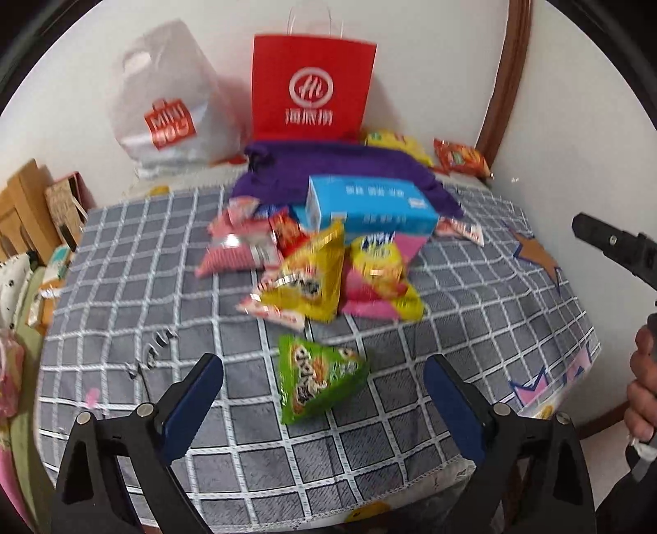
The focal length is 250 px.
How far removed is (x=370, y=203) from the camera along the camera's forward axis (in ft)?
0.91

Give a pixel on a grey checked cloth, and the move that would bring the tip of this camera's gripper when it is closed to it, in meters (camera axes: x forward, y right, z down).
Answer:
(472, 311), offset (0.125, 0.171, -0.004)

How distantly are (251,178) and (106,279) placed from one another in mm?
242

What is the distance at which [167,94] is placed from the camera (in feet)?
0.89

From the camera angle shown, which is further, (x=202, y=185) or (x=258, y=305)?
(x=202, y=185)

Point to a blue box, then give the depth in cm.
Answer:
[371, 205], 27.5 cm

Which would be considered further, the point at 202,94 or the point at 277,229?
the point at 202,94

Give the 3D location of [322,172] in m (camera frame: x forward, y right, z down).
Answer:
(0.423, -0.003, -0.202)

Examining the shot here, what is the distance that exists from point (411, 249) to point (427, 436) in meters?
0.18

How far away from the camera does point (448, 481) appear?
144mm

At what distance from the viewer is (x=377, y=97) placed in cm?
49.4

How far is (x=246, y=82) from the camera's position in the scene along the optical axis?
0.41m

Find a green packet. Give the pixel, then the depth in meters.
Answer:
(316, 377), 0.165 meters

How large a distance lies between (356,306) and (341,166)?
32.9 cm

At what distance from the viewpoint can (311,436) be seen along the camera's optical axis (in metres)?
0.17

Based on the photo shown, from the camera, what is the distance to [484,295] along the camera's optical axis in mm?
273

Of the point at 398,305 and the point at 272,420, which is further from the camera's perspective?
the point at 398,305

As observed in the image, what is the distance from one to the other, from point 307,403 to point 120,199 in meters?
0.48

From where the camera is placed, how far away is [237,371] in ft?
0.63

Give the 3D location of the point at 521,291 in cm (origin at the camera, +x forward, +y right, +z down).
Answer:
(29.0, 29.2, 0.8)
